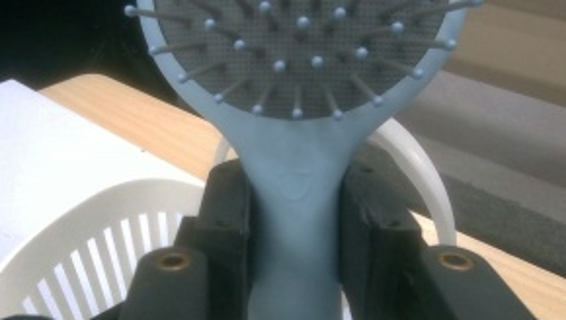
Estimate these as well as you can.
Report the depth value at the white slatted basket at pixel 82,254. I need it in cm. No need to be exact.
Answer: about 17cm
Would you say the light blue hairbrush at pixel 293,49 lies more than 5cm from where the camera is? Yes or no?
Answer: yes
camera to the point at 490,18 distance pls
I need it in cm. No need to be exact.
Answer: about 135cm
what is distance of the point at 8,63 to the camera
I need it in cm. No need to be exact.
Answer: about 97cm
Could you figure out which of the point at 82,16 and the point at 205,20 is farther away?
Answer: the point at 82,16
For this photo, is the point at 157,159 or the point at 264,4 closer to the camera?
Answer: the point at 264,4
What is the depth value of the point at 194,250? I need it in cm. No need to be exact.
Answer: about 7cm
